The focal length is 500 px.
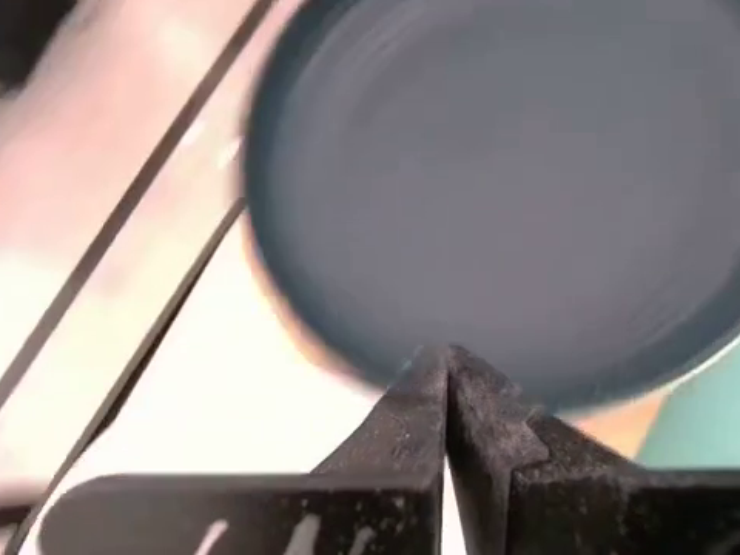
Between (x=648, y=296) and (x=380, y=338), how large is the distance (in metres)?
0.10

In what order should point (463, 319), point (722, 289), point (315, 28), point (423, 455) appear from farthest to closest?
1. point (315, 28)
2. point (463, 319)
3. point (722, 289)
4. point (423, 455)

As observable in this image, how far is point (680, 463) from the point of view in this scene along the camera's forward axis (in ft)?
0.63

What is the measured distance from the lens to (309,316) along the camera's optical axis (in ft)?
0.65

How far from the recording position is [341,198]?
0.21m

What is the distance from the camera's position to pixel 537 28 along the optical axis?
20.6cm

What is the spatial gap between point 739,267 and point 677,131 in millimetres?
55

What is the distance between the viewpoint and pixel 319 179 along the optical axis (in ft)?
0.72

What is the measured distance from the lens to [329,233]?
21.3cm

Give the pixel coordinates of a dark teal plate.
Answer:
(538, 185)

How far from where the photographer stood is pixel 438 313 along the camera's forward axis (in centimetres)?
19.2

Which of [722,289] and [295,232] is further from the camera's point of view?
[295,232]

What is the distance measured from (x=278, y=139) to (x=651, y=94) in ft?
0.50

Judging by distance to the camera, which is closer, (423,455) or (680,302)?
(423,455)

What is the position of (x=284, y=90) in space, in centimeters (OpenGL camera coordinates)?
(-3.7, 8.3, -22.4)

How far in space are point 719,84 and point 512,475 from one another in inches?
7.15

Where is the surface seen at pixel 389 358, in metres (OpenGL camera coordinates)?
(0.008, -0.031, -0.189)

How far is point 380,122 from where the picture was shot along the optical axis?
0.22 meters
